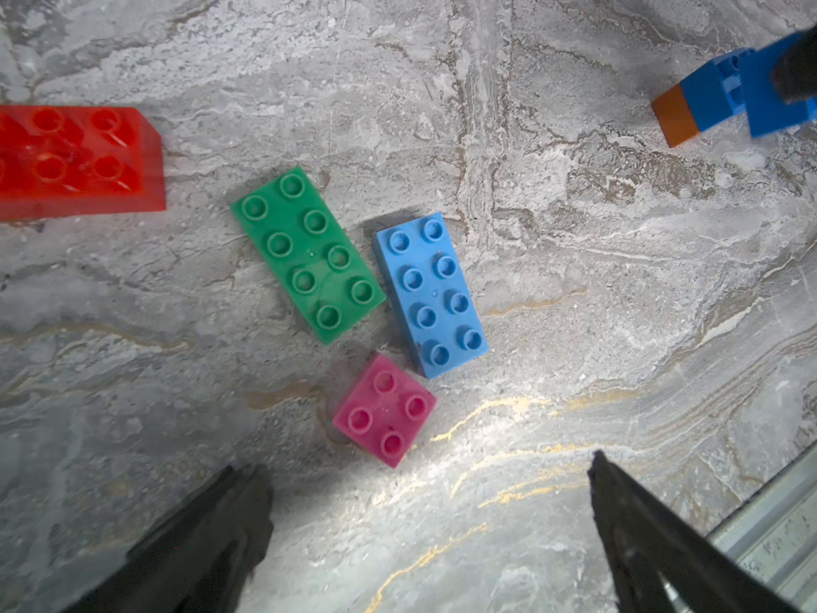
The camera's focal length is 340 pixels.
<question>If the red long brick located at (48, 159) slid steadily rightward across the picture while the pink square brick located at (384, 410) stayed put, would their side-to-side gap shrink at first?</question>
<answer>Yes.</answer>
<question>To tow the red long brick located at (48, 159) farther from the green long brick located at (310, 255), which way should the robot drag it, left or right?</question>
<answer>Left.</answer>
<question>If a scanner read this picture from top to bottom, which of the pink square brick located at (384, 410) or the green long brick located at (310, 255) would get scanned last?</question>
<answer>The pink square brick.</answer>
